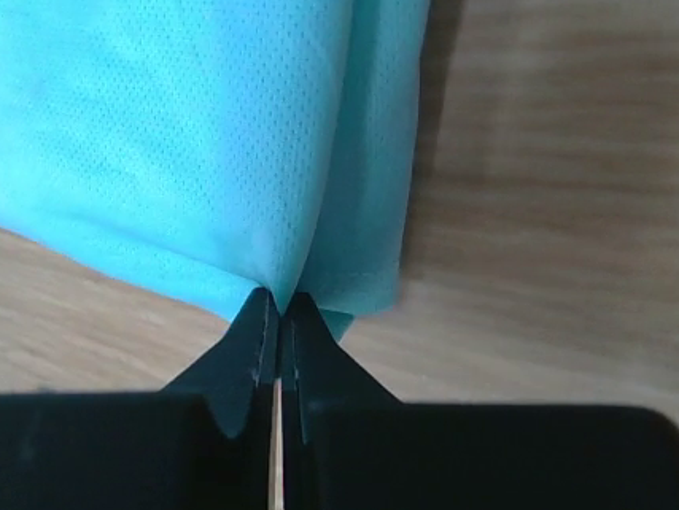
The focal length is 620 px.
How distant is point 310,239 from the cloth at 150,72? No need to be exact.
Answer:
6 centimetres
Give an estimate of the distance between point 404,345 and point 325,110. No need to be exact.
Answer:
7 centimetres
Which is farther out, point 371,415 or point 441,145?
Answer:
point 441,145
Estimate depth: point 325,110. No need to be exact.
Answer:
13 centimetres
